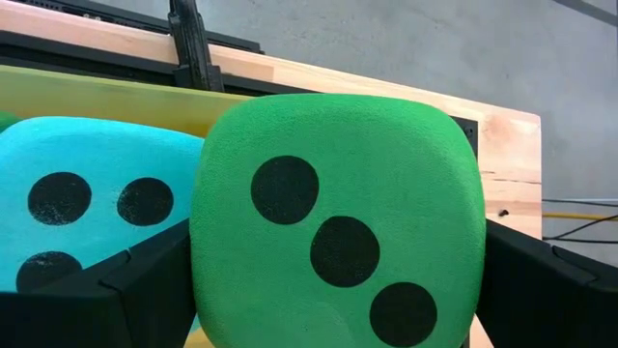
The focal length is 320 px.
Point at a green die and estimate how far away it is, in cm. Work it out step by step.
Position in the image: (338, 211)
Opposite edges: (190, 220), (484, 220)
Size in pixels = 484 - 190 = 294 px
Actual size ≈ 7.4 cm
Distance = focal length * actual size / size in pixels = 320 * 7.4 / 294 = 8.1 cm
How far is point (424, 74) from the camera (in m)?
1.339
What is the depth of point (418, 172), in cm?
7.7
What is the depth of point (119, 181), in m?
0.107
